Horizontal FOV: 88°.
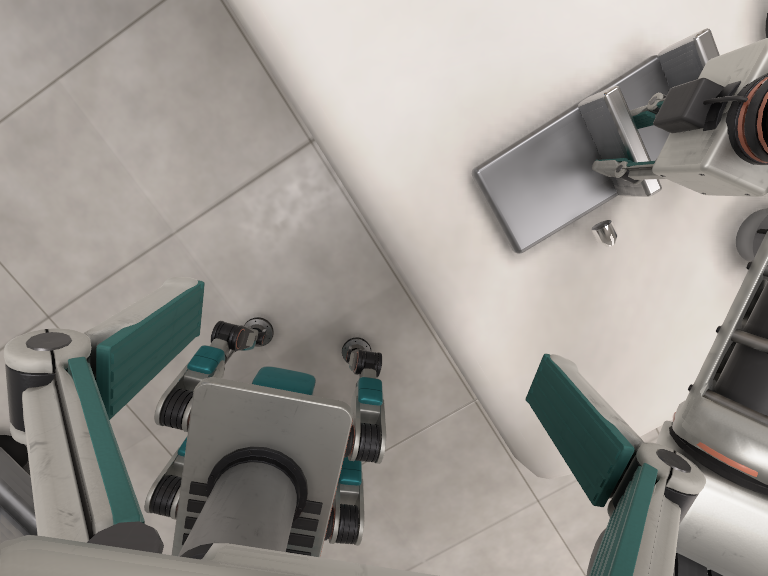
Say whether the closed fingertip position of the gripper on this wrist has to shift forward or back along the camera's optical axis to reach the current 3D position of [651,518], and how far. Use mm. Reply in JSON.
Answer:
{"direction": "back", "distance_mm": 78}

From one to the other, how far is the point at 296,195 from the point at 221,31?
47.3cm

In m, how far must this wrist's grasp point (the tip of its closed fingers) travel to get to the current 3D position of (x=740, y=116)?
0.312

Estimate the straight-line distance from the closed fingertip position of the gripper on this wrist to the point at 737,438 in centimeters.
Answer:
24.0

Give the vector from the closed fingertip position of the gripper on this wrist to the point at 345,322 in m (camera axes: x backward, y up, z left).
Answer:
(-1.130, -0.089, 0.122)

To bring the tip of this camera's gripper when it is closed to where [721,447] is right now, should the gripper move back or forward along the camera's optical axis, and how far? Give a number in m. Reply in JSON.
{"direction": "forward", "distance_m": 0.075}

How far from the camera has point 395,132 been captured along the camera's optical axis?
50.5 cm

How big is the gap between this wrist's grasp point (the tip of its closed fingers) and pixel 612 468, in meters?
0.094

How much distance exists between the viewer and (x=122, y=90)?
111.5 centimetres

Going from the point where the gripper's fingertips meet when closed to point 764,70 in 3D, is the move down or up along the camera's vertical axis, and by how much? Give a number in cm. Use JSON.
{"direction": "up", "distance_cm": 17.6}

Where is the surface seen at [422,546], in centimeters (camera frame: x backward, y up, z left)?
(-152.6, -99.0, -14.7)

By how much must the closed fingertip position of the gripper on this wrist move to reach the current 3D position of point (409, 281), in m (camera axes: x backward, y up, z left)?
(-0.414, 0.033, -0.041)

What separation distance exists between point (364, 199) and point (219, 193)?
31.89 inches

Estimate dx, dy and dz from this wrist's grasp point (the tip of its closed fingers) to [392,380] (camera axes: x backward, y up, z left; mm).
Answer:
(-1186, -292, -33)

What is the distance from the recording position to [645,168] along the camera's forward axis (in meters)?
0.391

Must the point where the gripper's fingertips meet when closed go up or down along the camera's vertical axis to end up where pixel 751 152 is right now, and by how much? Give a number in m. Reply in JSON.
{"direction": "up", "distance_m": 0.120}

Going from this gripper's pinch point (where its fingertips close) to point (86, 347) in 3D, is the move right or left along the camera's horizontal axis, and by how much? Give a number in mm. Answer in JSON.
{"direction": "left", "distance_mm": 73}

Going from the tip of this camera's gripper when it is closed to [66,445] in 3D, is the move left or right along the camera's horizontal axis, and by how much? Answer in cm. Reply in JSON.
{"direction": "left", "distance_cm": 6.0}

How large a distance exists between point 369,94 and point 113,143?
101.8cm

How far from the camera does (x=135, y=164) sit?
1.162m
